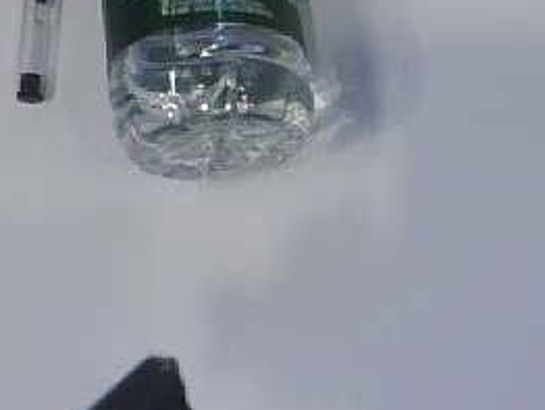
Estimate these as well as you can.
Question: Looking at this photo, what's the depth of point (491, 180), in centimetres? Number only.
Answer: 31.5

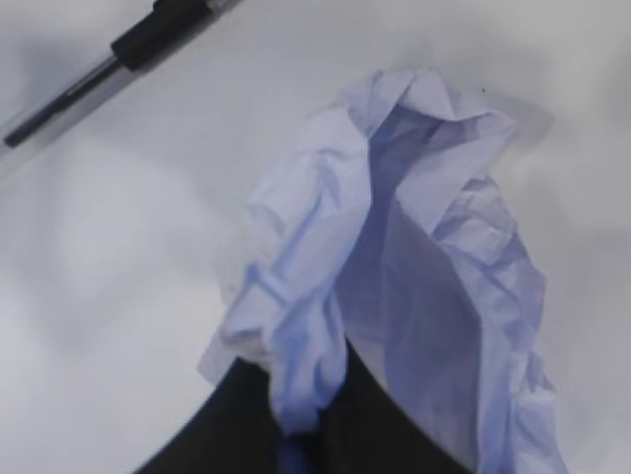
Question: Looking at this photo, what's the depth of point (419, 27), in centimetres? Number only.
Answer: 16.9

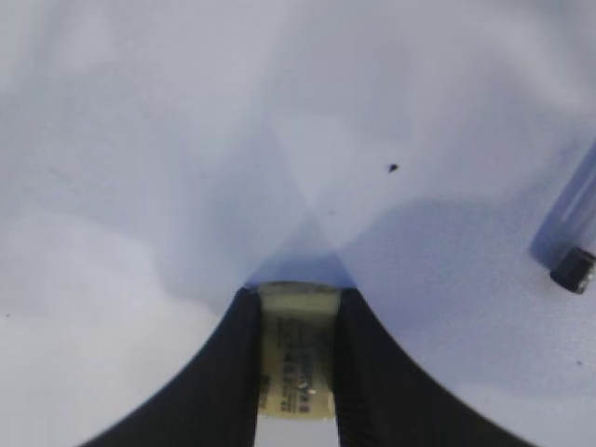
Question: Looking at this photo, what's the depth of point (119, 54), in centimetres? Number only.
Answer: 9.9

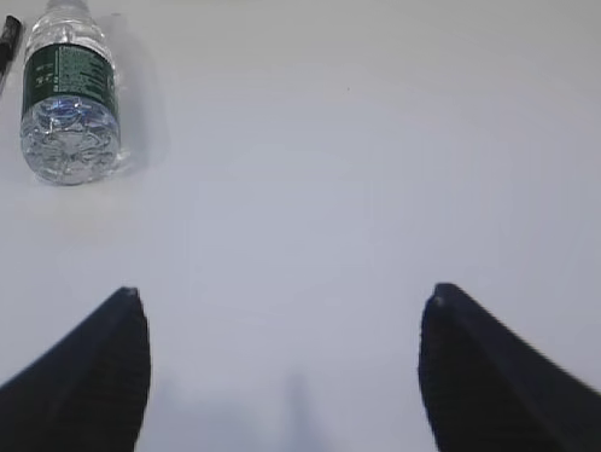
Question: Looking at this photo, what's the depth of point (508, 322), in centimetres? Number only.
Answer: 35.7

